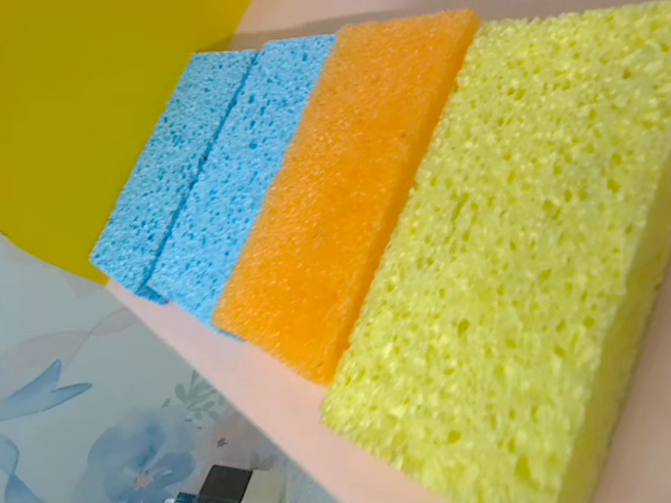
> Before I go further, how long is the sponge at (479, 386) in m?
roughly 0.120 meters
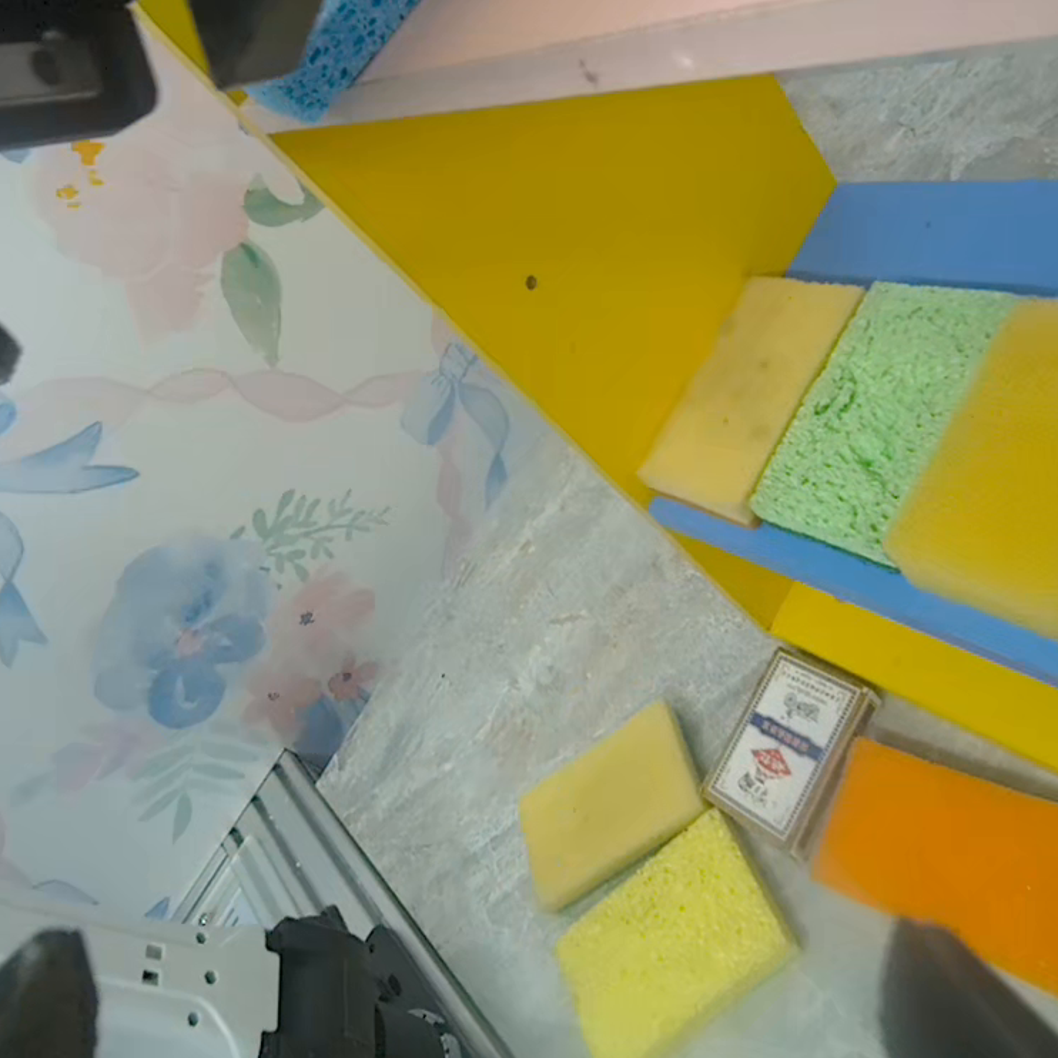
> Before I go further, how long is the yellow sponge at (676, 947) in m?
roughly 0.118 meters
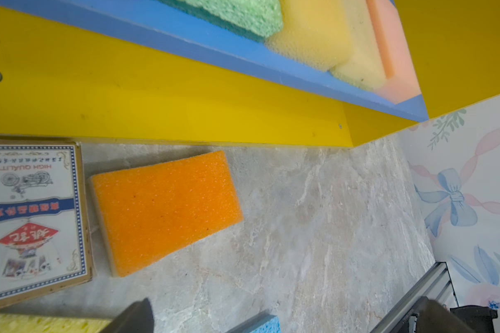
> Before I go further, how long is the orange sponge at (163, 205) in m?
roughly 0.115 meters
